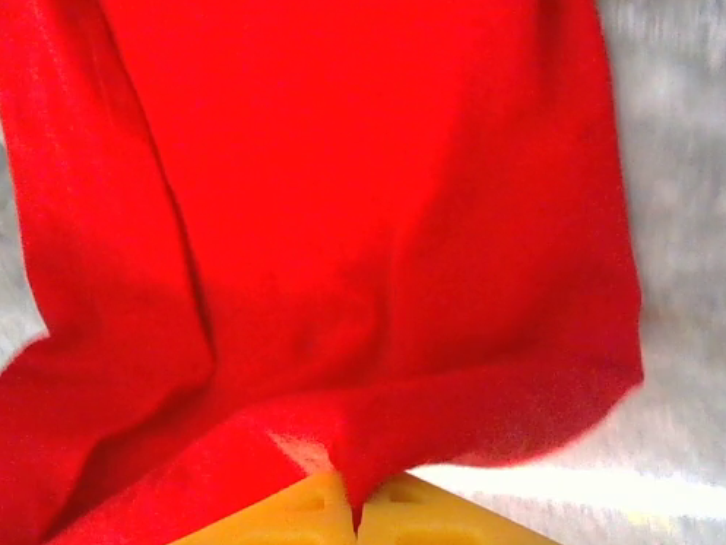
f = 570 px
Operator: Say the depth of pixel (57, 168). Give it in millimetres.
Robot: Around 240 mm
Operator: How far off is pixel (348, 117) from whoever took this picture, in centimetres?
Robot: Around 16.9 cm
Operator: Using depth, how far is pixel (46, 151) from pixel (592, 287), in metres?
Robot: Around 0.226 m
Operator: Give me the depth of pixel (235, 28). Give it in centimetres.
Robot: Around 18.5 cm
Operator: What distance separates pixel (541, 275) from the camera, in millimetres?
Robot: Around 144 mm
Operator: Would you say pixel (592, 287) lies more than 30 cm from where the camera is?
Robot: No
